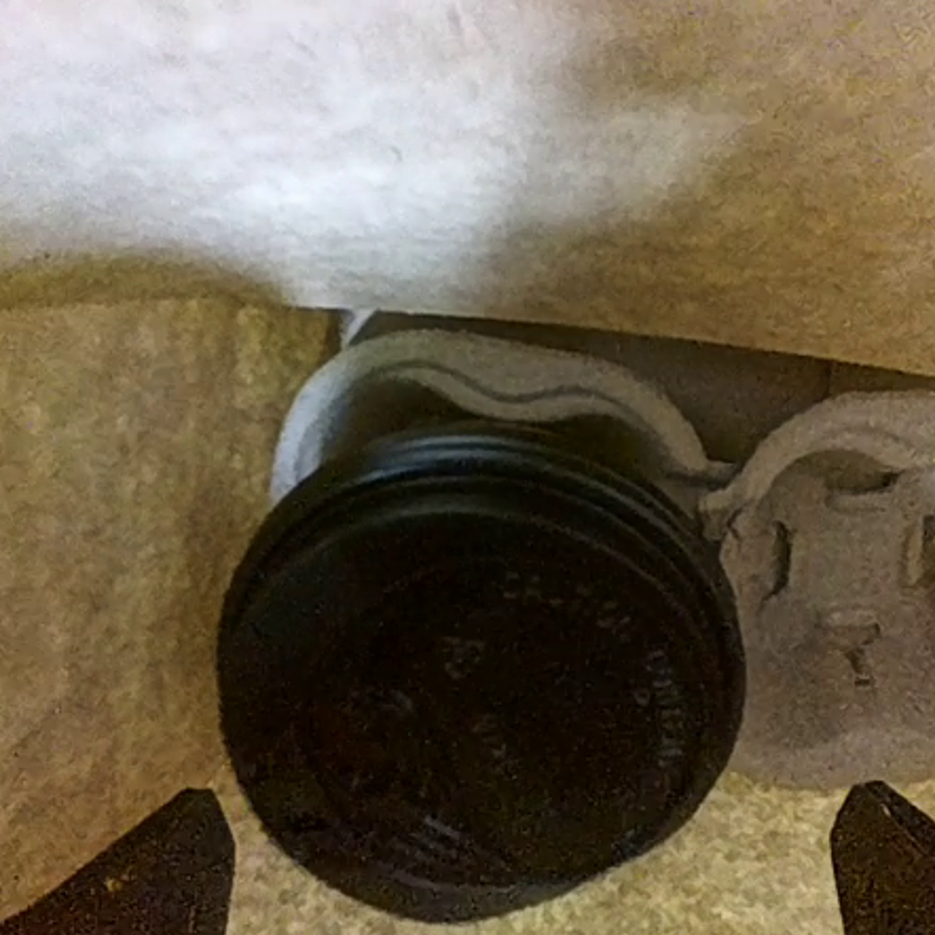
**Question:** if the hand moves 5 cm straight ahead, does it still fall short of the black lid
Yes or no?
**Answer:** no

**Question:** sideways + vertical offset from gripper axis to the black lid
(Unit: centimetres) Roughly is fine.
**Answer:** 0 cm to the left; 3 cm up

